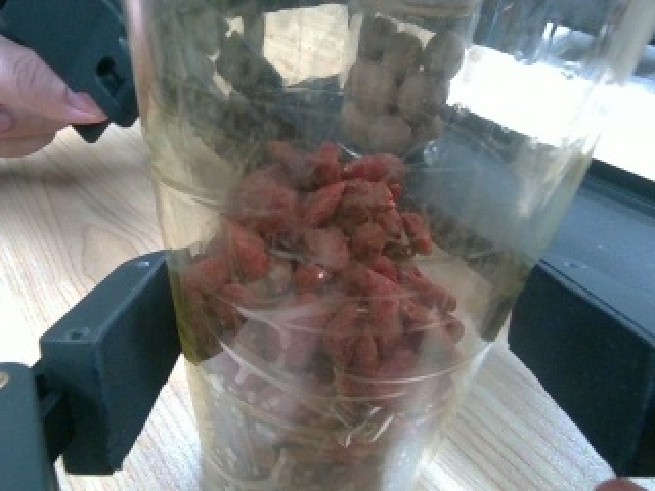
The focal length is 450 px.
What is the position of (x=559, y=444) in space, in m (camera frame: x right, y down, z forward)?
(0.066, 0.057, 0.129)

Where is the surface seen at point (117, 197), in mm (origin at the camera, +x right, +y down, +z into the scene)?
(-99, -23, 206)

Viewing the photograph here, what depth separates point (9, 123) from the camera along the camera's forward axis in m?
0.190

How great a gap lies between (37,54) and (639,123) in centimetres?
40.4

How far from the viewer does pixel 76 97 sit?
6.73 inches

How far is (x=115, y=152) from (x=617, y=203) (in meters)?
0.253

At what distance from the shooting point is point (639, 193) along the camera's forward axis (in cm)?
21.3

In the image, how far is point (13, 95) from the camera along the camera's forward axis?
17.2 cm

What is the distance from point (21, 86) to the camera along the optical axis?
0.170 metres

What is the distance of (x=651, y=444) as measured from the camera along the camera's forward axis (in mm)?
70

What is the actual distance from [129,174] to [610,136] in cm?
32.7

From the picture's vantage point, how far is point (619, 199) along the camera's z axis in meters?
0.215

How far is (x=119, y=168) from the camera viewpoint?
22.5 centimetres

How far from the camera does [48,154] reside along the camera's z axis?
23.2cm

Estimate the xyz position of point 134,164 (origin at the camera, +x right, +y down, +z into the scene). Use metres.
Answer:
(-0.102, -0.042, 0.229)
